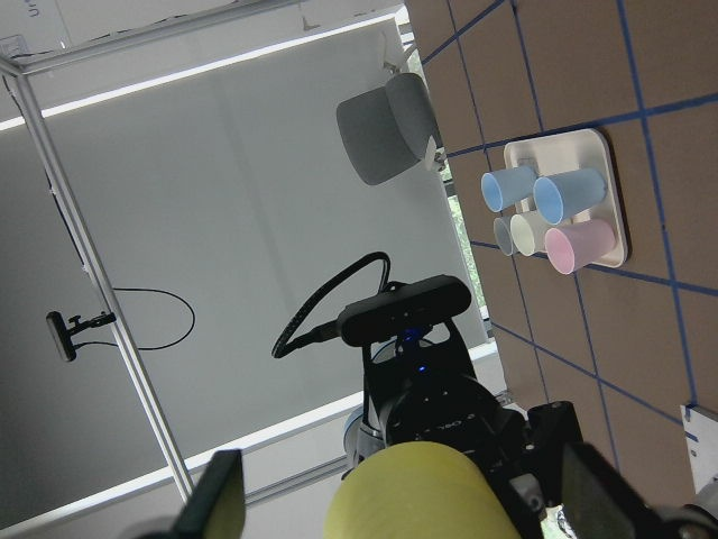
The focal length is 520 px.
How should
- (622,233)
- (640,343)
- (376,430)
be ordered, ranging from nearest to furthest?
(376,430) < (622,233) < (640,343)

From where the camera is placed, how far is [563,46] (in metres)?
0.778

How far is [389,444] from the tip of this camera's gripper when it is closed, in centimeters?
13.6

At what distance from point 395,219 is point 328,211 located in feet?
1.076

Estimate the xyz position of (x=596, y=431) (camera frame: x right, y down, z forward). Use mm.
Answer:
(490, 338, 1087)

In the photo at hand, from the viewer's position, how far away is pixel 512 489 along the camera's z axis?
0.222 m

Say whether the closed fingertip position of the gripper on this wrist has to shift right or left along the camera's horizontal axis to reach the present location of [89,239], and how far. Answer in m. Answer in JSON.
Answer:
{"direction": "left", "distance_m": 0.641}

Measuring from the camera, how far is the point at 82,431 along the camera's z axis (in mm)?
2525

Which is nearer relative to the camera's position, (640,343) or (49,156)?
(640,343)

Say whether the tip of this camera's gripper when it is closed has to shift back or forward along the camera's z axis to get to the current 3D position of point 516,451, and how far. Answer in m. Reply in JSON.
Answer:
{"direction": "forward", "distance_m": 0.090}

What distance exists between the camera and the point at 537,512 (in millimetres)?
220

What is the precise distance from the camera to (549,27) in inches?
31.25

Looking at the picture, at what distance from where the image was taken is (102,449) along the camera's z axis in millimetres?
2554

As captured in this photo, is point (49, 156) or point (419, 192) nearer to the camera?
point (49, 156)

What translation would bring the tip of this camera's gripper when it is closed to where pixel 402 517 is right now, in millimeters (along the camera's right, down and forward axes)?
(2, 28, 20)

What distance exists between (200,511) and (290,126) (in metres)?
2.404

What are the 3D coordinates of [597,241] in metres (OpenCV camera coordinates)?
(0.361, -0.042, 0.798)

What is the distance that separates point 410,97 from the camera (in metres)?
2.154

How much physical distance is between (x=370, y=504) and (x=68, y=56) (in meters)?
1.449

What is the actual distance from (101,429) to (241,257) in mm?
1087

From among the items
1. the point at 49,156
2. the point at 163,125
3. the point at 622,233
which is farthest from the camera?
the point at 163,125

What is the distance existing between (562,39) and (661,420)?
627mm

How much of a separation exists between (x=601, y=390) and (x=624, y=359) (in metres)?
0.136

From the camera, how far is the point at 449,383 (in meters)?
0.304

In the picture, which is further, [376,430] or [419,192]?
[419,192]

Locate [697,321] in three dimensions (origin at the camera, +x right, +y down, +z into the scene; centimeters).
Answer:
(45.5, 7.1, 70.5)

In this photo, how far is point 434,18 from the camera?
1.162 metres
